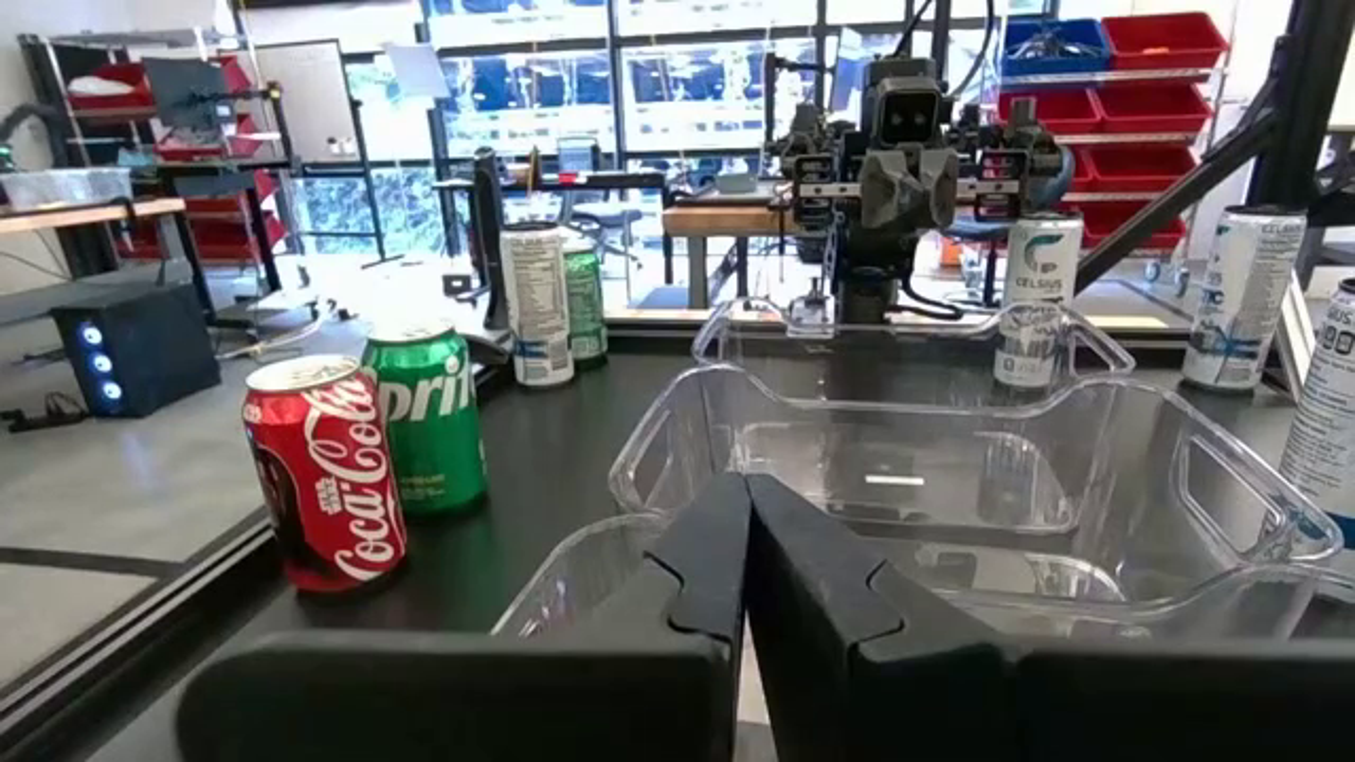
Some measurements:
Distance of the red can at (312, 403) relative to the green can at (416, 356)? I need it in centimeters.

I'd say 8.1cm.

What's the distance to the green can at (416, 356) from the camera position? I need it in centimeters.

Estimated at 41.3cm.

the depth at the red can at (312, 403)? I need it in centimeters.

It's about 34.0cm away.

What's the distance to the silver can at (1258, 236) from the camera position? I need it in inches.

Roughly 21.8in.

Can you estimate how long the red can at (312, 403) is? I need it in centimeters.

Around 12.4cm, longest side.

